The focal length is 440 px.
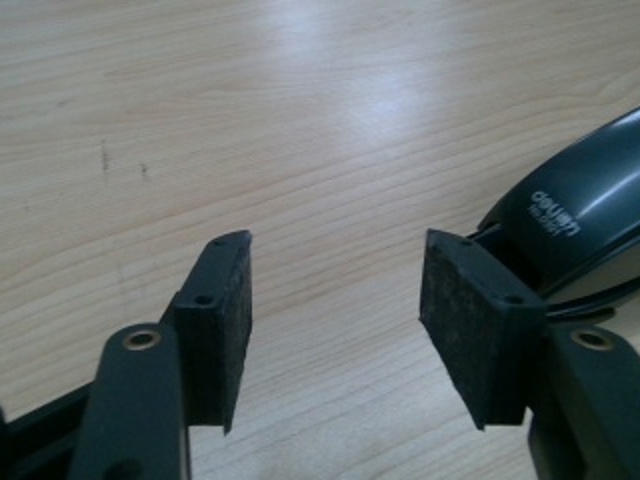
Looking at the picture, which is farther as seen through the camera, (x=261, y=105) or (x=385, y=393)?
(x=261, y=105)

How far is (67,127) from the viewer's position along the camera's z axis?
267 mm

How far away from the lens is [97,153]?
251mm

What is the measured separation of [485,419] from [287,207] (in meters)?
0.163

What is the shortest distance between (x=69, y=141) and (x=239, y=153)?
0.108 metres

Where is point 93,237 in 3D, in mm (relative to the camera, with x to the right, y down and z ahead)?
(-114, -2, 210)

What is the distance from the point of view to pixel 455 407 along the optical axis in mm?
164

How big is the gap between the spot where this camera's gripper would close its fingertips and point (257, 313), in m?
0.081

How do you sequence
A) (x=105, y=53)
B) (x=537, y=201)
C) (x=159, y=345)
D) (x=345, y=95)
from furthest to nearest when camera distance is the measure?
(x=105, y=53), (x=345, y=95), (x=537, y=201), (x=159, y=345)

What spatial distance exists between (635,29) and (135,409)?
450 millimetres

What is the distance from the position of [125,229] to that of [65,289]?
4.0 cm

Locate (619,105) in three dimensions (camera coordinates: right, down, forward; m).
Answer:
(0.192, -0.087, 0.291)

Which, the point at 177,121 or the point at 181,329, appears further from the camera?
the point at 177,121

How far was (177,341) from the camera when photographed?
0.069 m

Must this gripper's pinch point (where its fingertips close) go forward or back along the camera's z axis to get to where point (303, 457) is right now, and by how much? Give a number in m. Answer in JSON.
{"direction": "forward", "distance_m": 0.037}

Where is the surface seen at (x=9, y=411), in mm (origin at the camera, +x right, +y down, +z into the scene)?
(-118, 65, 156)

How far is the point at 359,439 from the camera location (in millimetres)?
155

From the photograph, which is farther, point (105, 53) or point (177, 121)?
point (105, 53)

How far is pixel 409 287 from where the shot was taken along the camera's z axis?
19.6cm

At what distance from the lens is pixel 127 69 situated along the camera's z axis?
0.313m

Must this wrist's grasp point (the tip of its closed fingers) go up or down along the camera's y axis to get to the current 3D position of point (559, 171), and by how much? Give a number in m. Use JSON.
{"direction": "up", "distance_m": 0.032}

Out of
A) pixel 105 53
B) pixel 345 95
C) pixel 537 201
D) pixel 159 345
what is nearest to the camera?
pixel 159 345

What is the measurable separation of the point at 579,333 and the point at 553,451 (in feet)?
0.060

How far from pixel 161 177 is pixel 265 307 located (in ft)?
0.347

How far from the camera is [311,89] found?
29.8cm

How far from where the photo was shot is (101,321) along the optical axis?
0.595 ft

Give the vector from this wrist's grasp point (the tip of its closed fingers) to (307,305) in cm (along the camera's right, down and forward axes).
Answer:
(-0.8, 2.1, 7.6)
